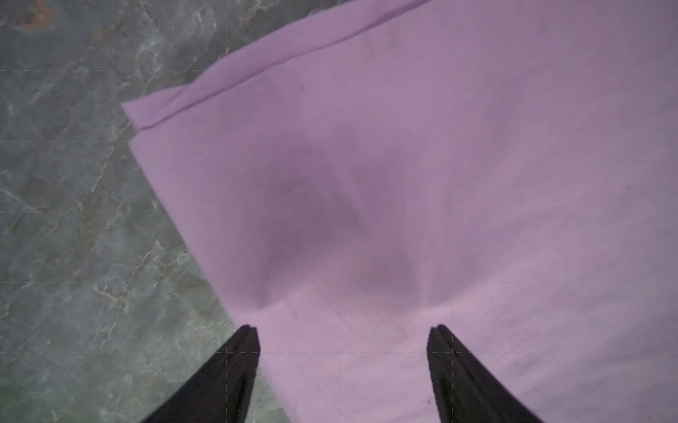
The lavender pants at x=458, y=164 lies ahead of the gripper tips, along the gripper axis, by 4.4cm.
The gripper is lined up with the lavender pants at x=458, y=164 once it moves 5.5cm to the right and 5.6cm up.
